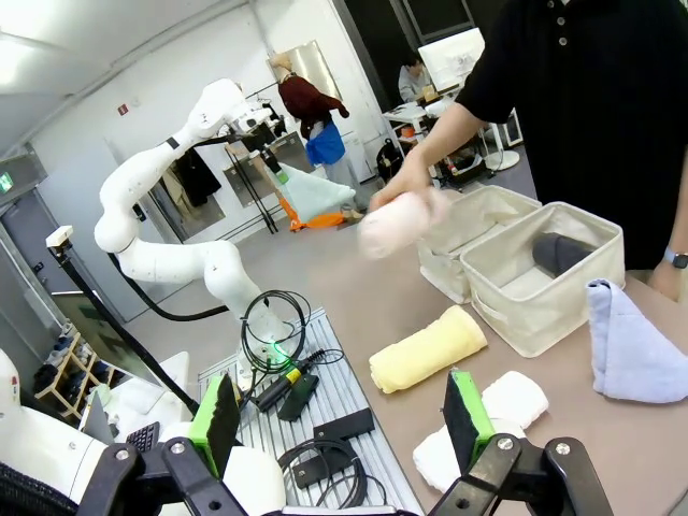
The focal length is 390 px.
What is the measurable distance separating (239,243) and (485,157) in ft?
9.39

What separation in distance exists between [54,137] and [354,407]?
4.34 meters

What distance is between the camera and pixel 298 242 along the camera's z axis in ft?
12.45

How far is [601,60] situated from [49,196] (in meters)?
4.66

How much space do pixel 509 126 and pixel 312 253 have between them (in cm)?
240.8

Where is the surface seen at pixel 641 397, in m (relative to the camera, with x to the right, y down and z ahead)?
(0.448, 0.198, 0.444)

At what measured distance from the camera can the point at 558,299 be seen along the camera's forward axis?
0.59 m

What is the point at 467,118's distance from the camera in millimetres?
836

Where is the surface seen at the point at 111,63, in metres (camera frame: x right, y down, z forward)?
(-2.409, -2.084, 3.123)

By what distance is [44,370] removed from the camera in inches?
83.21

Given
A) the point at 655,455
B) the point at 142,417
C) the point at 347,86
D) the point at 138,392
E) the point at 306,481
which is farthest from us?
the point at 347,86

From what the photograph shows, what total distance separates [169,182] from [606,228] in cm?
404.1

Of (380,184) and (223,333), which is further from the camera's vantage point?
(380,184)

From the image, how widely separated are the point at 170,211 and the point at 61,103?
179.6cm

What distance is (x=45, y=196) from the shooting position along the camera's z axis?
3322mm

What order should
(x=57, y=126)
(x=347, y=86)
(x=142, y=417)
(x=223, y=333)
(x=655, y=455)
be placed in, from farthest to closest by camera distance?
(x=347, y=86) → (x=57, y=126) → (x=223, y=333) → (x=142, y=417) → (x=655, y=455)

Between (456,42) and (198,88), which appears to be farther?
(198,88)

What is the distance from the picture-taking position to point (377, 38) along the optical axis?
166.49 inches

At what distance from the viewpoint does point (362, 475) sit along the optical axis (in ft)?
2.42

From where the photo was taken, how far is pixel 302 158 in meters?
4.31

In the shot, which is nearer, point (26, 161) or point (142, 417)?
point (142, 417)

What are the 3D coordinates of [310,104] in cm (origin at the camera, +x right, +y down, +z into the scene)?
(-29.7, -137.2, 311.6)

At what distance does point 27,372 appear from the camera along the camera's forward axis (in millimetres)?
2011
